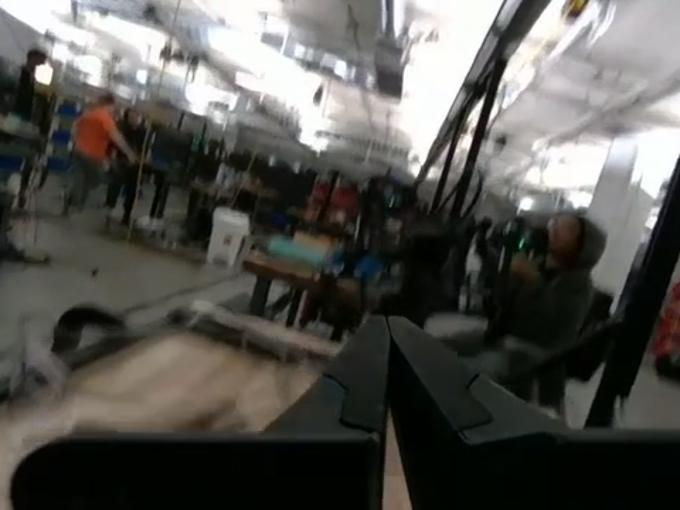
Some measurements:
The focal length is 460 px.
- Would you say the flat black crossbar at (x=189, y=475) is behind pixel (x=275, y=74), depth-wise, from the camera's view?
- No.
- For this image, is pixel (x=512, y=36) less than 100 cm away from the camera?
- No.
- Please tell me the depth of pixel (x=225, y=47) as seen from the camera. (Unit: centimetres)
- 549.8 cm.
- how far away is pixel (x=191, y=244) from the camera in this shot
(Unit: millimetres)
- 5730 mm.
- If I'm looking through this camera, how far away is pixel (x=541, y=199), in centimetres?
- 520.0 cm.
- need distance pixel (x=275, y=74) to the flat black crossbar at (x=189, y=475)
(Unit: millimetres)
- 6011 mm.
